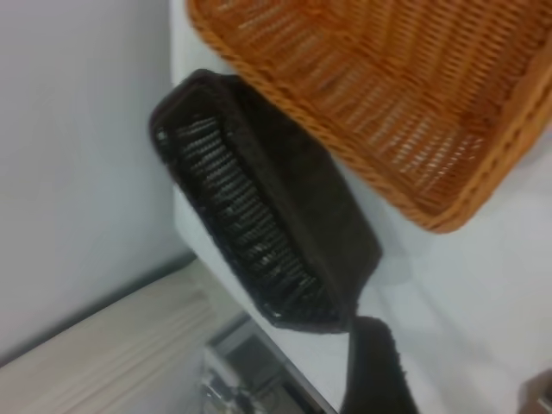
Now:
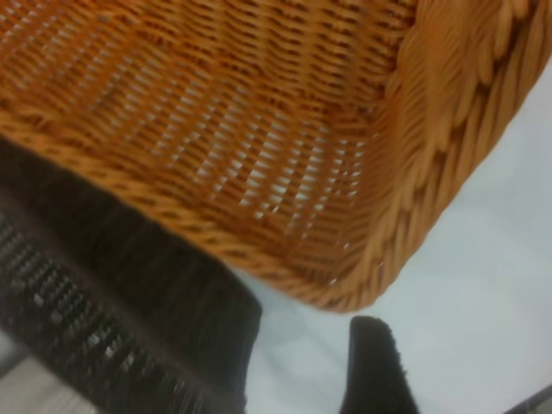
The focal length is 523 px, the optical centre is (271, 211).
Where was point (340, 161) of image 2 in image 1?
[463, 148]
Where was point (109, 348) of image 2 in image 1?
[265, 257]
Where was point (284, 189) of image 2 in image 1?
[422, 158]
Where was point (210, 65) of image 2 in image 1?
[394, 75]
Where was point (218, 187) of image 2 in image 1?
[382, 149]
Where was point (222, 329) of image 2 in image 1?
[353, 255]
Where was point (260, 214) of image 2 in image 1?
[404, 170]
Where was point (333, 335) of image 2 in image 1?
[432, 283]
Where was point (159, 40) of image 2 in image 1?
[366, 55]
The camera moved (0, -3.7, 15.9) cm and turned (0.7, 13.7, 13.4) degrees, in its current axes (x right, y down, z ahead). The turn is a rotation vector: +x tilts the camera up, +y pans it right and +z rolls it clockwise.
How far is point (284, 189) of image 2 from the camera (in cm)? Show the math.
Match in image 1: (422, 158)
Lens distortion: small
Corrected for the turn = (422, 158) rotated by (-0.7, -13.7, -13.4) degrees = (279, 148)
Shift in y = 148 - 189 = -41 px
Pixels from centre = 148 - 211 = -63 px
Depth = (focal length * move down - pixels from centre * move ahead) / shift = (523 * (-3.7) - (-63) * 15.9) / (-41) = (-1935.1 - (-1001.7)) / (-41) = -933.4 / (-41) = 22.8 cm
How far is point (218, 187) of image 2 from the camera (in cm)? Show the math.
Match in image 1: (382, 149)
Lens distortion: small
Corrected for the turn = (382, 149) rotated by (-0.7, -13.7, -13.4) degrees = (240, 147)
Shift in y = 147 - 187 = -40 px
Pixels from centre = 147 - 211 = -64 px
Depth = (focal length * move down - pixels from centre * move ahead) / shift = (523 * (-3.7) - (-64) * 15.9) / (-40) = (-1935.1 - (-1017.6)) / (-40) = -917.5 / (-40) = 22.9 cm
